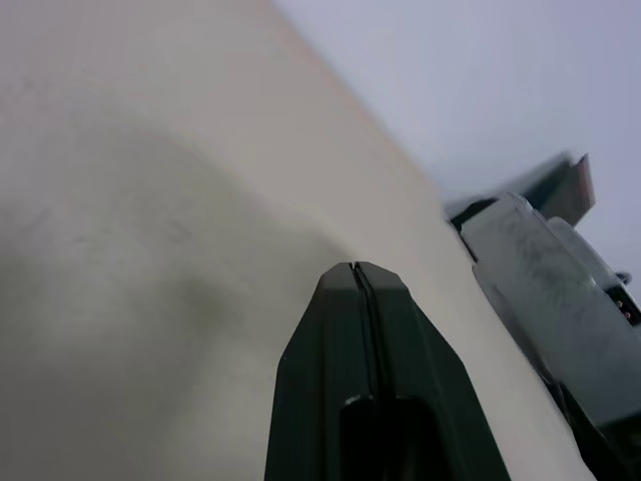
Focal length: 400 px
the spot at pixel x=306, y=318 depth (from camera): 7.5 cm.
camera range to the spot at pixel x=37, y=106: 14.1 cm.
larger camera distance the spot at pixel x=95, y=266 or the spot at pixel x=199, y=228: The spot at pixel x=199, y=228.
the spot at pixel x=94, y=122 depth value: 15.9 cm.
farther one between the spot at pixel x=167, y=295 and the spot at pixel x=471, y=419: The spot at pixel x=167, y=295.
